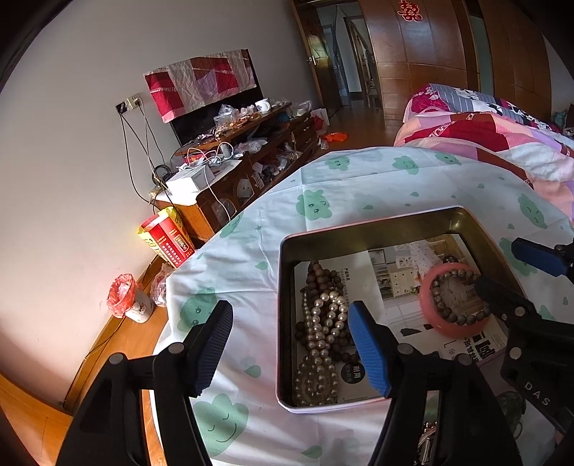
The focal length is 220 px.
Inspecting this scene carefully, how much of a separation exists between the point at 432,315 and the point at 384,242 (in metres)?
0.09

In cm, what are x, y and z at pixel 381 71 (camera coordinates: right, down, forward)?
(114.7, -219.5, 191.4)

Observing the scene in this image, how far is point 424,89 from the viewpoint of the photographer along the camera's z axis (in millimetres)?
1073

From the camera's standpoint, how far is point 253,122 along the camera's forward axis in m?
1.12

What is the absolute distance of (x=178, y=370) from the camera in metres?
0.06

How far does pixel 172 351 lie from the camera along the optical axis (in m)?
0.07

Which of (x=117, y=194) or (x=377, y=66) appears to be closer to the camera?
(x=117, y=194)

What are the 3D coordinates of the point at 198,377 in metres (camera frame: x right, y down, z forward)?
(-0.032, 0.047, 0.064)

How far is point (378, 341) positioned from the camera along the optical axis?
0.08 meters

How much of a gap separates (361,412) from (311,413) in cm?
3.7

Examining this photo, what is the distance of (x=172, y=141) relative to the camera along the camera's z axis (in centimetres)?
112.5

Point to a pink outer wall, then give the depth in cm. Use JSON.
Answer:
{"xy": [279, 322], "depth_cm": 14.3}

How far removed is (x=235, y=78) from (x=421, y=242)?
1.67 metres

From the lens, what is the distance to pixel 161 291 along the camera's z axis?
37.99 inches

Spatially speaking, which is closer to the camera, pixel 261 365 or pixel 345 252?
pixel 261 365

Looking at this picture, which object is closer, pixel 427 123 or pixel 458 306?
pixel 458 306

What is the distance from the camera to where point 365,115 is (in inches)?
108.98

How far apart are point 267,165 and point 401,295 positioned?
141.8 cm
